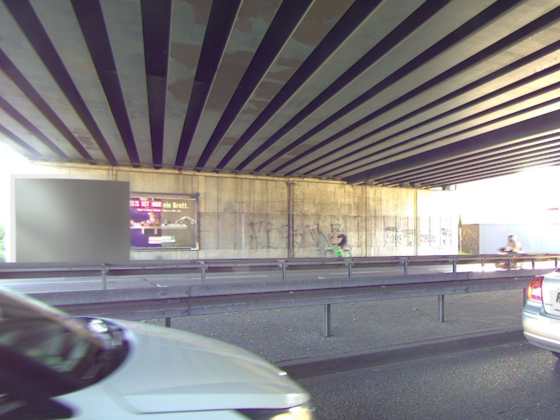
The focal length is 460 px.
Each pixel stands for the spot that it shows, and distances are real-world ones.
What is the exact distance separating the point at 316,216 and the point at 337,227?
169 cm

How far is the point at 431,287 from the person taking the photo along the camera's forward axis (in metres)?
6.05

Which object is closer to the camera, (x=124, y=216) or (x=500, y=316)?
(x=500, y=316)

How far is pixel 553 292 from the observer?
4.35 m

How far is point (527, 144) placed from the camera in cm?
1913

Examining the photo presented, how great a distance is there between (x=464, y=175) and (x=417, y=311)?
24871 millimetres

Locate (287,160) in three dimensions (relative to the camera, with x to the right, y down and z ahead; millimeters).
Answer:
(472, -2625, 25846)

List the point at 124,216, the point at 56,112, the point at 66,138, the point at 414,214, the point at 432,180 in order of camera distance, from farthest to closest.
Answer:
the point at 432,180, the point at 414,214, the point at 124,216, the point at 66,138, the point at 56,112

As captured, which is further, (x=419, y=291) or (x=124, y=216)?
(x=124, y=216)

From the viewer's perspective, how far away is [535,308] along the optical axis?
14.8ft

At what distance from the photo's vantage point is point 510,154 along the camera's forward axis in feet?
70.5

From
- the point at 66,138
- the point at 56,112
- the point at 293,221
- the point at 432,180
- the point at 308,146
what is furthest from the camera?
the point at 432,180

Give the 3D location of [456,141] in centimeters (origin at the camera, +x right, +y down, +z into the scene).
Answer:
(844, -317, 2113)

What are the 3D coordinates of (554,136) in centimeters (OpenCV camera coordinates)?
(1135, -296, 1778)

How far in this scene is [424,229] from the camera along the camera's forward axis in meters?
31.8

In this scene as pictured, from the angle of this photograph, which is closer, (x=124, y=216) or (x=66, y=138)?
(x=66, y=138)

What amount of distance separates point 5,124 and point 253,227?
42.1ft

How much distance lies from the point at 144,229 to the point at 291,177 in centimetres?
880

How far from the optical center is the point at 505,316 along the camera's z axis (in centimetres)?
673

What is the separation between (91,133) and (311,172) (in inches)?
497

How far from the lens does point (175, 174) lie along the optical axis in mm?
25411

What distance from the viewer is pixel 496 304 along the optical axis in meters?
7.81

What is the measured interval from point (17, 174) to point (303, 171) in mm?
14585
